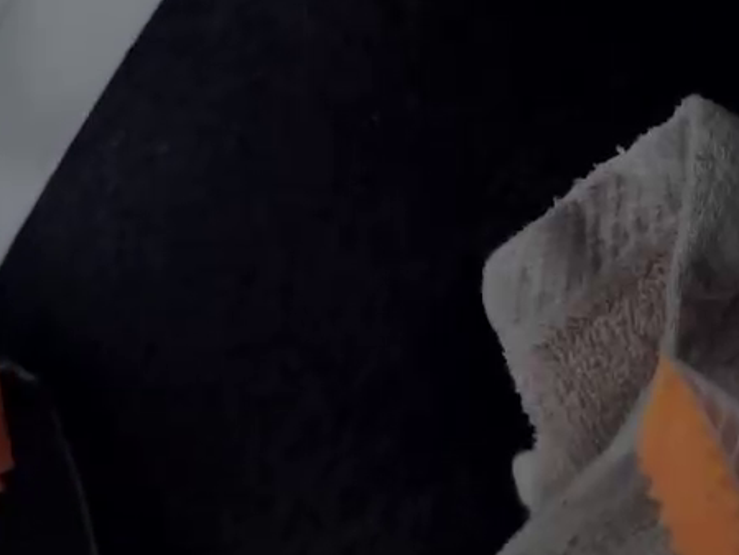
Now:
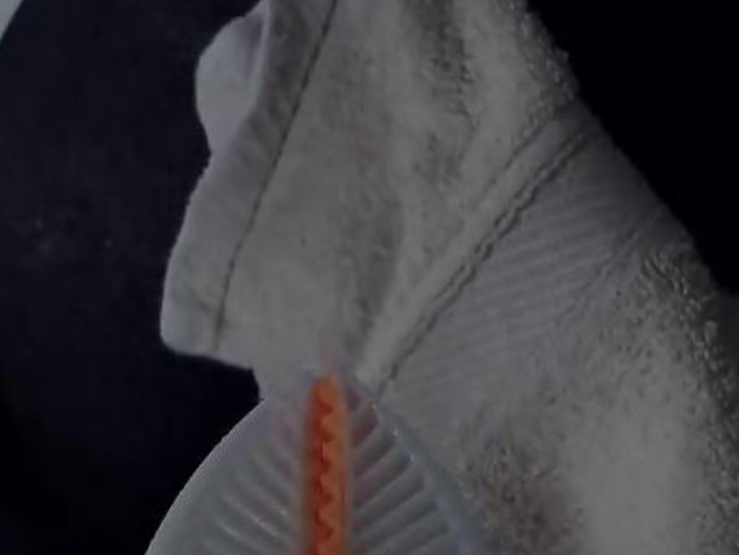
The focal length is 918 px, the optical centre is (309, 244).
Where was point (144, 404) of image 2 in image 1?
[344, 526]
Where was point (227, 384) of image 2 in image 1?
[461, 521]
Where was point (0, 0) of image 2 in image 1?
[115, 2]
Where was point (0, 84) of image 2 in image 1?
[128, 109]
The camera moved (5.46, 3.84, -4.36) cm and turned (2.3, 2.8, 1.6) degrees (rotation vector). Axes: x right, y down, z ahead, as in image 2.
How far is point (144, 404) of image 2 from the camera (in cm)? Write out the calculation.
In image 1: (344, 526)
Lens distortion: too large to triangulate
Depth ~ 29.2 cm
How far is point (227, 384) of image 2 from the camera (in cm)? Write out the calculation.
In image 1: (461, 521)
Lens distortion: too large to triangulate
Depth ~ 26.6 cm
